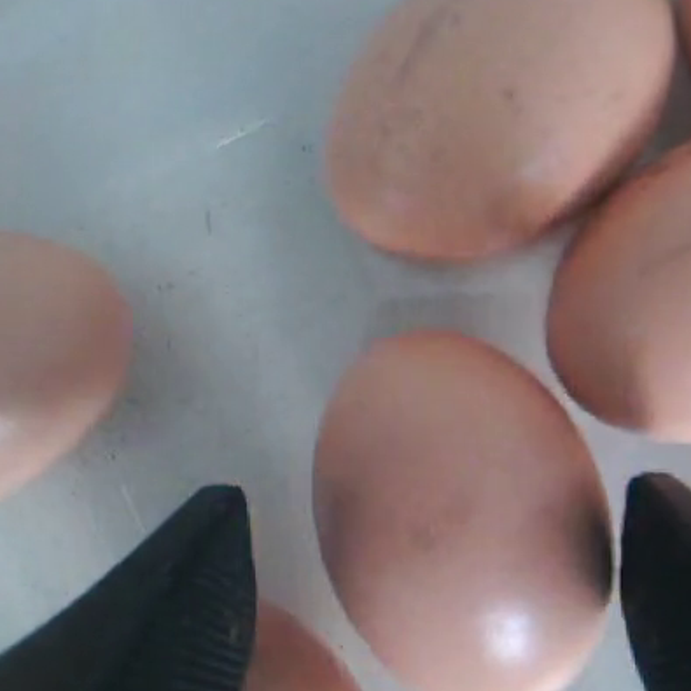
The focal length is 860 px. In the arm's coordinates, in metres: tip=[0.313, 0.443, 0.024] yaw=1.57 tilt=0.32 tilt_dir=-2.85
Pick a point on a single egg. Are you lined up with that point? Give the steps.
Single egg: pixel (462, 522)
Where the gripper would land: (435, 545)
Offset right in the picture ~ 0.004 m
Offset up in the picture ~ 0.008 m
Picture right, in the arm's axes = (cos(yaw), sin(yaw)) = (cos(1.57), sin(1.57)) = (0.001, 1.000)
Picture up, in the arm's axes = (-sin(yaw), cos(yaw)) = (-1.000, 0.001)
Move = offset right * picture right + offset up * picture up = 0.004 * (0.001, 1.000) + 0.008 * (-1.000, 0.001) = (-0.008, 0.004) m
Target = tip + move = (0.313, 0.443) + (-0.008, 0.004) = (0.305, 0.447) m
Length of the move = sqrt((-0.008)**2 + 0.004**2) = 0.009 m
Lined up (within 0.02 m)? 0.009 < 0.02, so yes
